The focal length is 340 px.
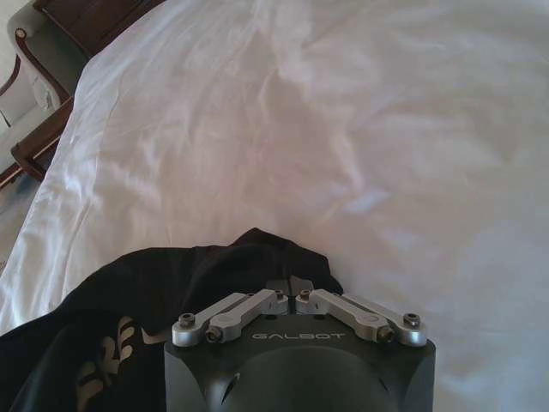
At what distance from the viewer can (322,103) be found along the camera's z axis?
391 mm

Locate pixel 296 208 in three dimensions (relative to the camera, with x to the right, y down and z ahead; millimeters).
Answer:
(25, 0, 328)

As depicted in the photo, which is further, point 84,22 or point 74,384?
point 84,22

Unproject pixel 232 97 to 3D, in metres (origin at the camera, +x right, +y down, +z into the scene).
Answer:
(-0.059, -0.167, 0.505)

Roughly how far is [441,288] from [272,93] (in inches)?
12.97

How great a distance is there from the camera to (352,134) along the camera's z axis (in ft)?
1.117

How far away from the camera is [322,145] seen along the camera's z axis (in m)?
0.355

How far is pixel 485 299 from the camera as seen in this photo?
0.210 m

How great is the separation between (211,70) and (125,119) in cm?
22.9

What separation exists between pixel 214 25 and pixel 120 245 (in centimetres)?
52.9

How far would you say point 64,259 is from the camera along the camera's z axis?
497 mm

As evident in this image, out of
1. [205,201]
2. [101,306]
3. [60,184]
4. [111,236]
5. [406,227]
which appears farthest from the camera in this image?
[60,184]

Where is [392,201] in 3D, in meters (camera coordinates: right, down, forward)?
(0.101, -0.006, 0.278)

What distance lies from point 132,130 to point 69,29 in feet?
8.159

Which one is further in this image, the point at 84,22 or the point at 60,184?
the point at 84,22

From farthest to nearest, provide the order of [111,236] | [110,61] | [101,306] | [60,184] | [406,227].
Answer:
1. [110,61]
2. [60,184]
3. [111,236]
4. [101,306]
5. [406,227]

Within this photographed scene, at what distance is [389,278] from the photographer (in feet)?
0.810

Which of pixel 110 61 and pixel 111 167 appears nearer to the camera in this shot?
pixel 111 167

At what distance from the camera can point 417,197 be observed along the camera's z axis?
0.880 feet

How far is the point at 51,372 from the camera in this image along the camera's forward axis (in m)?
0.266

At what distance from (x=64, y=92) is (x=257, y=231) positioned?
283.7cm

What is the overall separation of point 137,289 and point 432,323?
0.244 meters

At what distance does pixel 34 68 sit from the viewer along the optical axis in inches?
93.04
